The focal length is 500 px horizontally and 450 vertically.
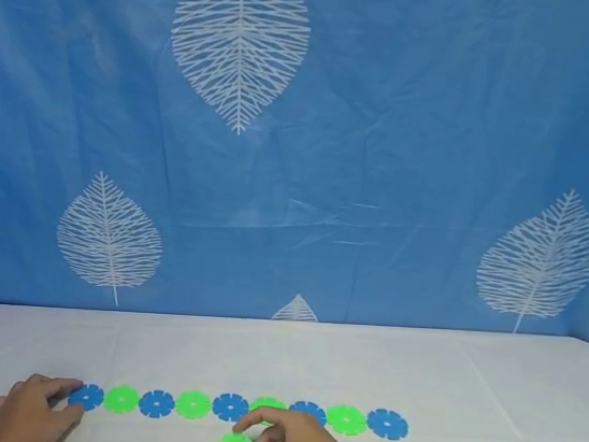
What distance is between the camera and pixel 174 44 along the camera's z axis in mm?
610

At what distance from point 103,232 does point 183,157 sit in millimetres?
188

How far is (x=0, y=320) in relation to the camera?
2.475 ft

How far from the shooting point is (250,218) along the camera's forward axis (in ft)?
2.45

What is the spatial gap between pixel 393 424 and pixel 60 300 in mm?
537

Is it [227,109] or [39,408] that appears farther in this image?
[227,109]

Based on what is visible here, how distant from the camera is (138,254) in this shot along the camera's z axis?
2.488ft

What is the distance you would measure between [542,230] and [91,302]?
0.67m

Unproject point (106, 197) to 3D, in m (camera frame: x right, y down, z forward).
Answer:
(-0.273, -0.040, 0.704)

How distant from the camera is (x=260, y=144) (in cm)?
70.2

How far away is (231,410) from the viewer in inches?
25.73

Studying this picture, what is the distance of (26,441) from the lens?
0.51 metres

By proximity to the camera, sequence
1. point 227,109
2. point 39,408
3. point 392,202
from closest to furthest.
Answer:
point 39,408
point 227,109
point 392,202

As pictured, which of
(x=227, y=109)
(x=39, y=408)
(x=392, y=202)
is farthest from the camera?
(x=392, y=202)

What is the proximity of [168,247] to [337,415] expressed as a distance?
34.7cm

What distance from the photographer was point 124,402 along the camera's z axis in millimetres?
640

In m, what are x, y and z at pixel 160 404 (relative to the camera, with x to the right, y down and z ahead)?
(-0.175, 0.272, 0.646)

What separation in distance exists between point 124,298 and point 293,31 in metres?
0.52

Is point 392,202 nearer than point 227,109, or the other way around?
point 227,109

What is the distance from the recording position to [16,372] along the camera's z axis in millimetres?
664

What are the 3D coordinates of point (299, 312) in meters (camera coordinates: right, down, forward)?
(0.006, 0.167, 0.850)

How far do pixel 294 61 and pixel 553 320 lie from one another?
1.907ft
